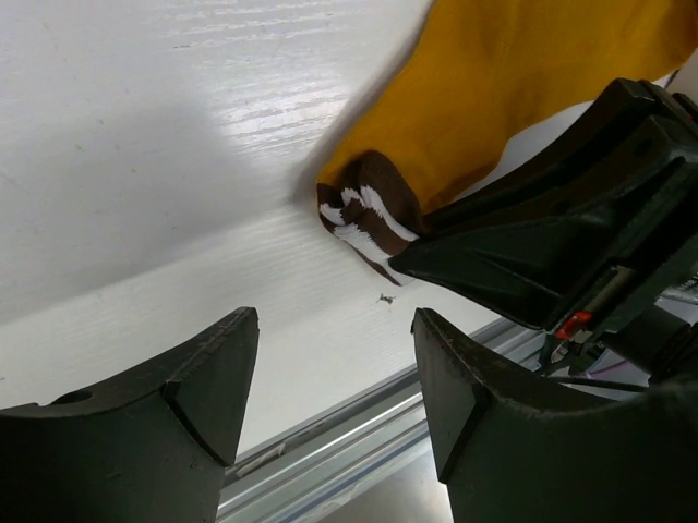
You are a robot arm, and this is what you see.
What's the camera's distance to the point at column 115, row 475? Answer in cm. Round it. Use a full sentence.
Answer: The point at column 115, row 475 has a depth from the camera of 6 centimetres.
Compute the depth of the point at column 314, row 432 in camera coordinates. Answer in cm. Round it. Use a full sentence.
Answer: The range from the camera to the point at column 314, row 432 is 28 centimetres.
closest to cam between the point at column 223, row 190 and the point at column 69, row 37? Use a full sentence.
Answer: Between the point at column 223, row 190 and the point at column 69, row 37, the one closer to the camera is the point at column 69, row 37.
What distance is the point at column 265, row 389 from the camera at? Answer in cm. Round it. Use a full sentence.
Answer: The depth of the point at column 265, row 389 is 23 centimetres.
